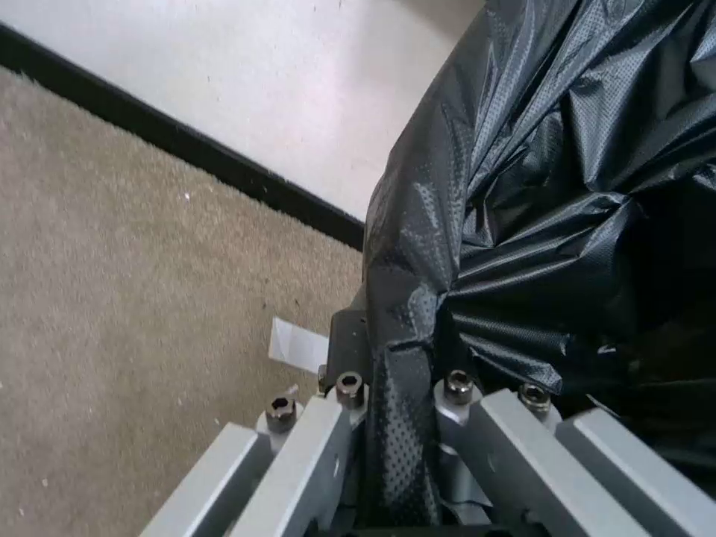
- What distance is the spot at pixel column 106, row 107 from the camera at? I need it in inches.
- approx. 20.2 in
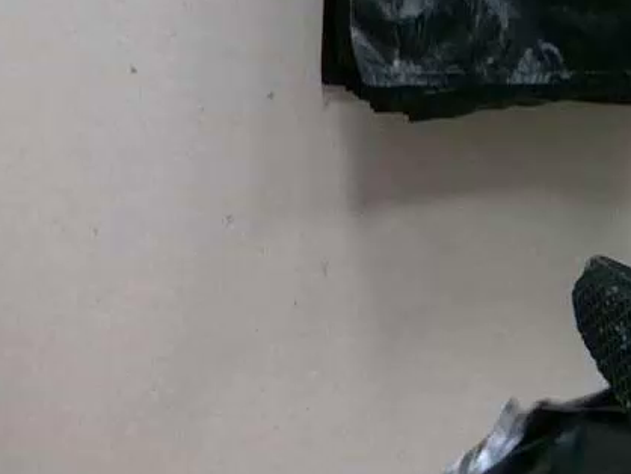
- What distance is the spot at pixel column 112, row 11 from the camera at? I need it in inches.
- approx. 21.4 in
